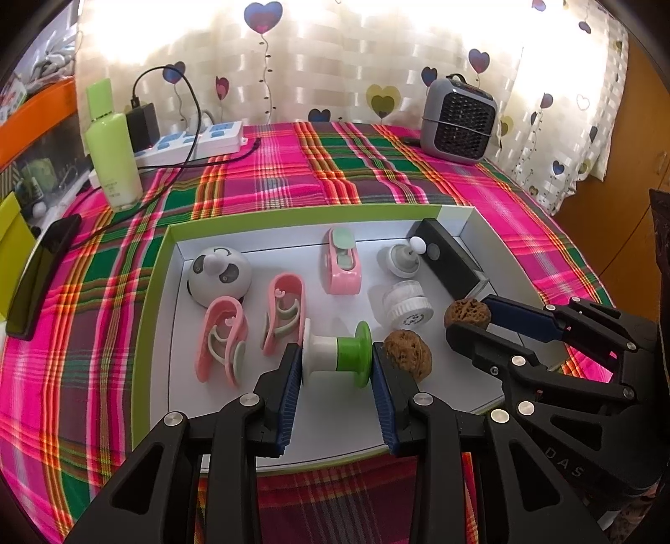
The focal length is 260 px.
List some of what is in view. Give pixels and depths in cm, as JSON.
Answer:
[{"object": "white-and-green spool", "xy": [336, 353], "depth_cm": 11.1}, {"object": "ribbed white cap", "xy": [407, 305], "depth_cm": 13.4}, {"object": "grey knob", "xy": [403, 260], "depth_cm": 16.6}, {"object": "panda-faced dome", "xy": [219, 274], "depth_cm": 14.0}]

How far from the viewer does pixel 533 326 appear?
11.7 centimetres

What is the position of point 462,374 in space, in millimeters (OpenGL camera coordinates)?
(77, -54, -137)

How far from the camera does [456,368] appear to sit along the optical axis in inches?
5.48

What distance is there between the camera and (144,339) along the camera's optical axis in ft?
0.32

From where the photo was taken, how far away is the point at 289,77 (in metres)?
0.33

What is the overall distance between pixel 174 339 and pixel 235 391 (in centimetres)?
5.1

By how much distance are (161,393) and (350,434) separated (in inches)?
3.89

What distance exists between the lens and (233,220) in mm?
154

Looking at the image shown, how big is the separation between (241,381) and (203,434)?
0.06m

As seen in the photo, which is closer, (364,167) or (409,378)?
(409,378)

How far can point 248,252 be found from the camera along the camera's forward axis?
177mm

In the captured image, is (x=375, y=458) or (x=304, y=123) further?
(x=304, y=123)

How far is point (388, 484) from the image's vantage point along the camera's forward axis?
0.10 m

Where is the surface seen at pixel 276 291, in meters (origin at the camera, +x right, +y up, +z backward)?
(-0.033, -0.004, -0.142)

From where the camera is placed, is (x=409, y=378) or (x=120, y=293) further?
(x=120, y=293)

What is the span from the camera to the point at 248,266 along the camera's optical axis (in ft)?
0.49

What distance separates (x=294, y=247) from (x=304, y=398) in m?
0.11
